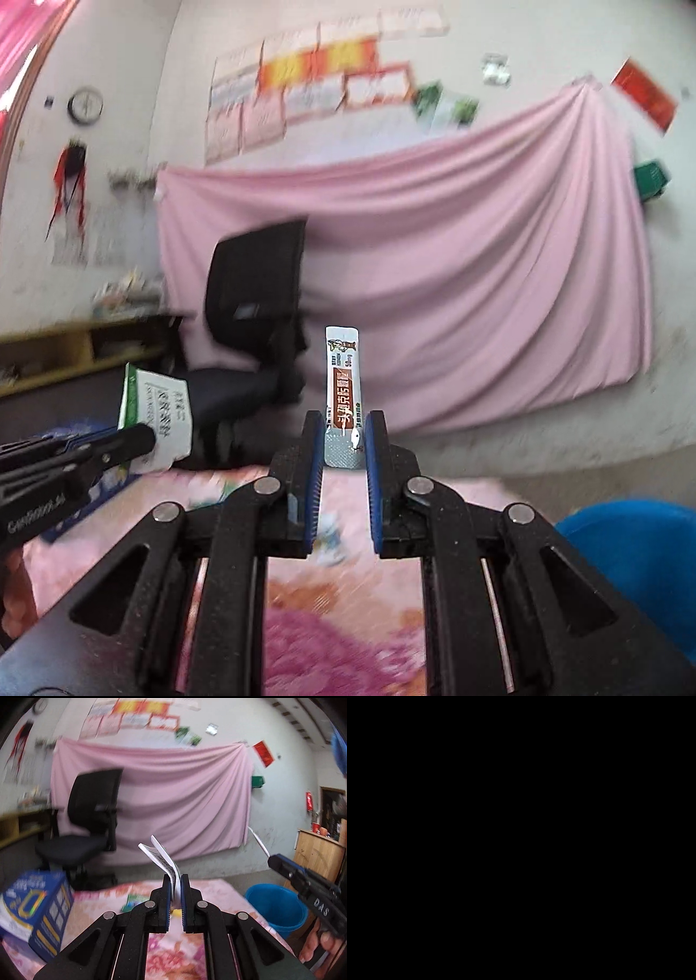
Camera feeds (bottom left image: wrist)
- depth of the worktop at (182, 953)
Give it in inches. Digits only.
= 5.8
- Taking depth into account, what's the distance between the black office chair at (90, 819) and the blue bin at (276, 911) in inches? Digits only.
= 47.7
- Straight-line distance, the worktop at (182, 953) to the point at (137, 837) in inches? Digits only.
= 37.7
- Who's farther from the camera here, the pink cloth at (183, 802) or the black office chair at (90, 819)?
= pink cloth
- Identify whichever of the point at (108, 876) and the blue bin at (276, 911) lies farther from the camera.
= point at (108, 876)
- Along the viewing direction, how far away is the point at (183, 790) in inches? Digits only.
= 40.1
